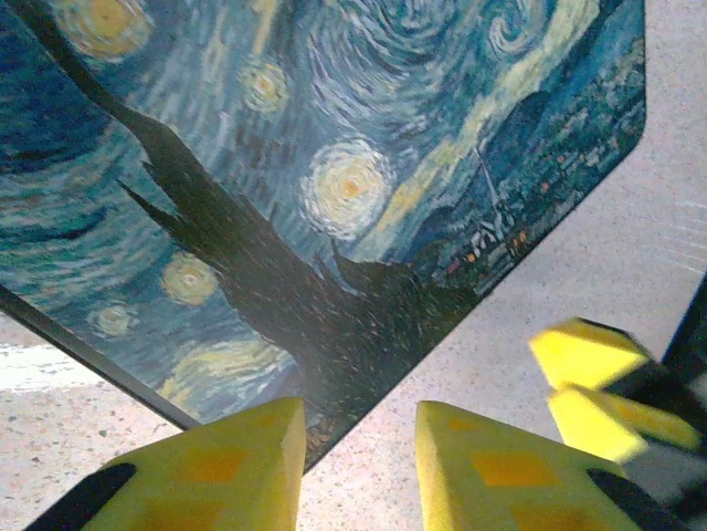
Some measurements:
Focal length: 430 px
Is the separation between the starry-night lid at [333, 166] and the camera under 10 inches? Yes.
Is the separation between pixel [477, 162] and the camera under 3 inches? No.
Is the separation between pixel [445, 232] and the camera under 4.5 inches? No.
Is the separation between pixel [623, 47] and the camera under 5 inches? No.
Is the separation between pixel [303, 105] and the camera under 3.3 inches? No.
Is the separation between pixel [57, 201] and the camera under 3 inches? No.
